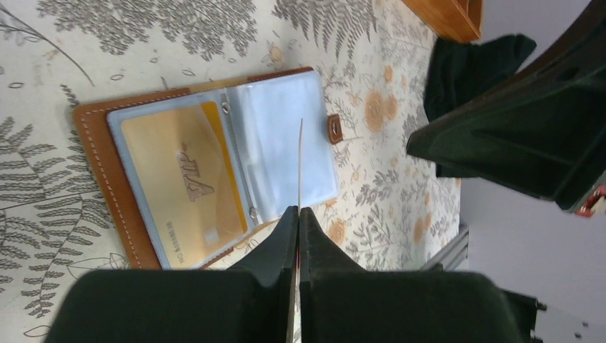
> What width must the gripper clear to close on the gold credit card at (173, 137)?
About 5.2 centimetres across.
